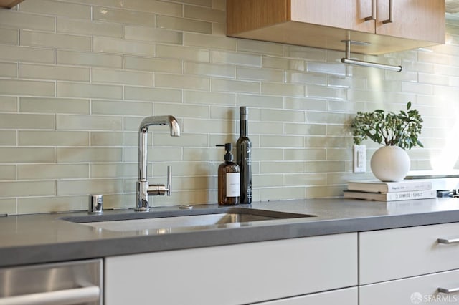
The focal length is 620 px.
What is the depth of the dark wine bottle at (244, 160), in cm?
235.2
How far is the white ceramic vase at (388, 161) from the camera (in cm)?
262.5
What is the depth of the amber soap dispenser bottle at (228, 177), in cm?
226.4
